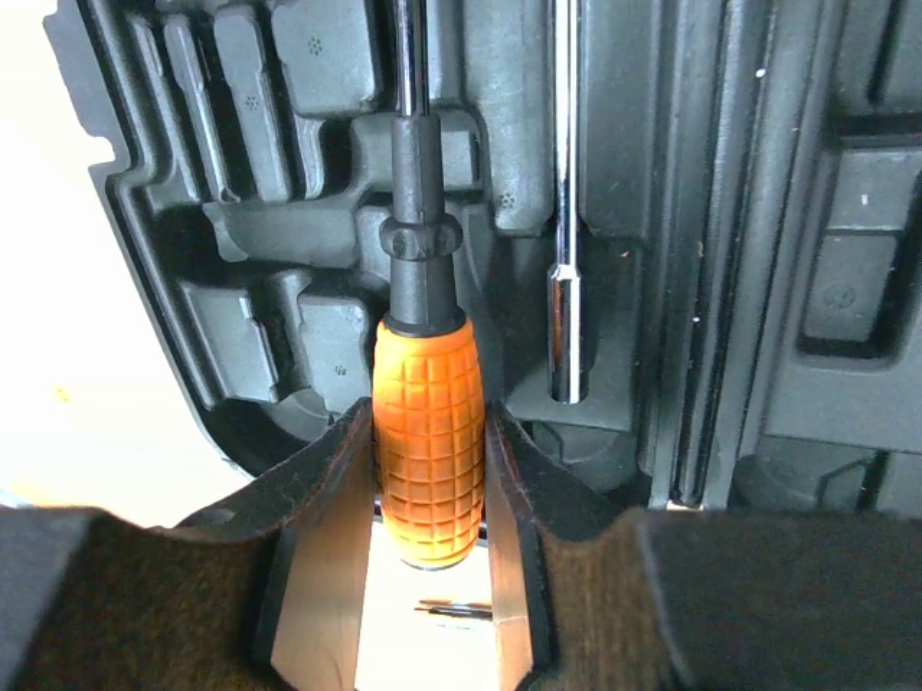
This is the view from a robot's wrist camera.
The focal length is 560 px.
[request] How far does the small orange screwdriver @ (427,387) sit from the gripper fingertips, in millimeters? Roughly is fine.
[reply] 34
